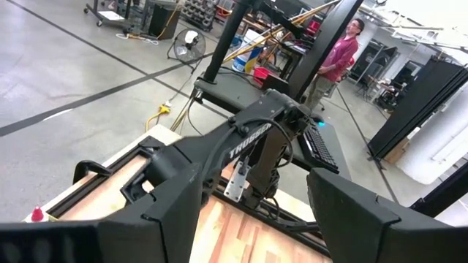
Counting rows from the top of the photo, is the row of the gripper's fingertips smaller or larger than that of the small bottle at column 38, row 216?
Smaller.
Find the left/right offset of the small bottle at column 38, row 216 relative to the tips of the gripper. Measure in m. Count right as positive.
-0.320
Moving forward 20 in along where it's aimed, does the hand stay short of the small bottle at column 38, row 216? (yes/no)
No.
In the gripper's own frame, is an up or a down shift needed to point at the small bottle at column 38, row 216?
down
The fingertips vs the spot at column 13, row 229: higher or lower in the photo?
Higher.
